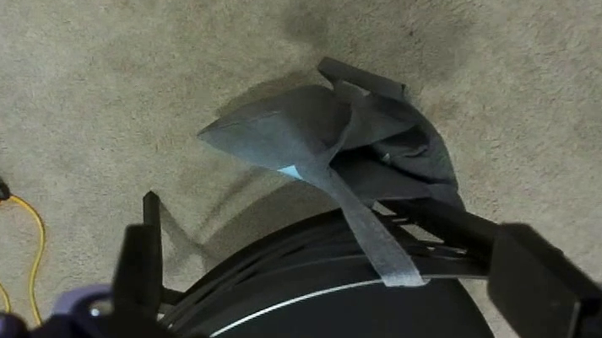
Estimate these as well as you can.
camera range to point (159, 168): 50.1 inches.
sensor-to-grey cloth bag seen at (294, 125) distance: 31.0 inches.
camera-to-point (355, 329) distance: 35.5 inches.
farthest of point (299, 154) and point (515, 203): Point (515, 203).
